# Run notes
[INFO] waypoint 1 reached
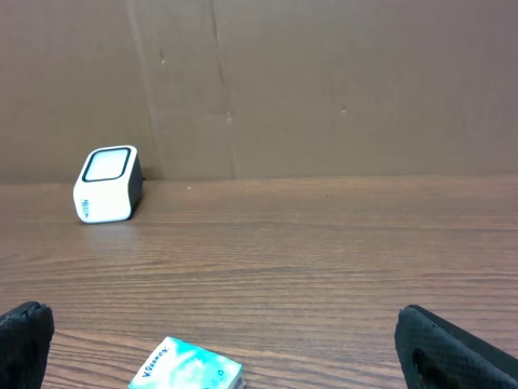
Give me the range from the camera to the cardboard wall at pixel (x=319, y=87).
Approx. 561 mm
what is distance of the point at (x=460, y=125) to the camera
Approx. 553 mm
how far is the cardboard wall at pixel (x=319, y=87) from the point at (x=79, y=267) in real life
Approx. 440 mm
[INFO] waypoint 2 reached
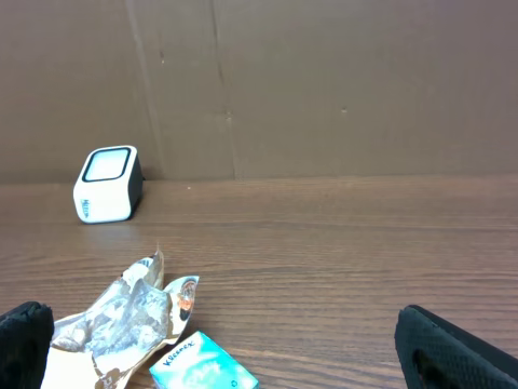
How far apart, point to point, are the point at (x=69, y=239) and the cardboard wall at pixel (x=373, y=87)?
Approx. 513 mm
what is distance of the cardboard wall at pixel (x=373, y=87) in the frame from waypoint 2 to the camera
Approx. 544 mm
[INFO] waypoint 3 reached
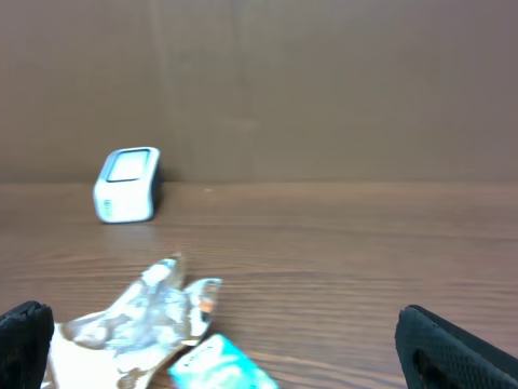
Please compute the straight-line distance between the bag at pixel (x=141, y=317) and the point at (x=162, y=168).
Approx. 418 mm
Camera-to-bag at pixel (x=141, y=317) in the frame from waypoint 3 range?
Approx. 319 mm
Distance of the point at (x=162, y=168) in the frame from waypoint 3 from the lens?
Approx. 693 mm
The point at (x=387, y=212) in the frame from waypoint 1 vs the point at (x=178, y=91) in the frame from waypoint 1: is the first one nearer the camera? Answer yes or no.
Yes
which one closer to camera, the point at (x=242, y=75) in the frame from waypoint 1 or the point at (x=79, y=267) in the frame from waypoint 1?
The point at (x=79, y=267) in the frame from waypoint 1
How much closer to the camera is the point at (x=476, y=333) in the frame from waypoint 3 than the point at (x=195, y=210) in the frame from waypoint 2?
235 mm
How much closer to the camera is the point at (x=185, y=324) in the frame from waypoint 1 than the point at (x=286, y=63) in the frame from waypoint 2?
210 mm
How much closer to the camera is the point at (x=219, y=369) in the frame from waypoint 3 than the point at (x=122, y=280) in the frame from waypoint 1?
143 mm
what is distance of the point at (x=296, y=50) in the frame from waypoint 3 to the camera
Approx. 541 mm
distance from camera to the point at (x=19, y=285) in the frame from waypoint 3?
Approx. 425 mm
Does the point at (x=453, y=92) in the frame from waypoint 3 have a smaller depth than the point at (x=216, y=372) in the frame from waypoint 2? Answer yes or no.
No
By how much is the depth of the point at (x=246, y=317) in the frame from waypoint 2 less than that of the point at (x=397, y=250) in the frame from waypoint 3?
87 mm
